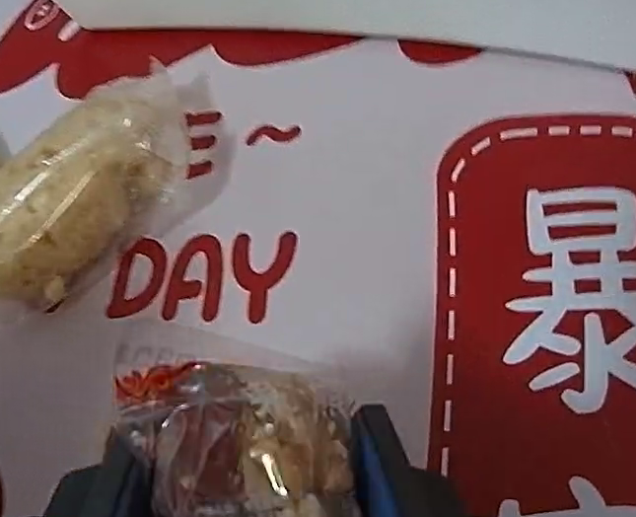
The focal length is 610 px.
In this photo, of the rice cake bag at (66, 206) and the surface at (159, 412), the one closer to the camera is the surface at (159, 412).
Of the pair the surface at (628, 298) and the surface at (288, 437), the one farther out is the surface at (628, 298).
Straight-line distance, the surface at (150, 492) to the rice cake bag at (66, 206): 12.9 centimeters.
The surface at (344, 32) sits 22.4 centimeters from the camera.
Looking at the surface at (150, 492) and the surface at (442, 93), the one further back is the surface at (442, 93).
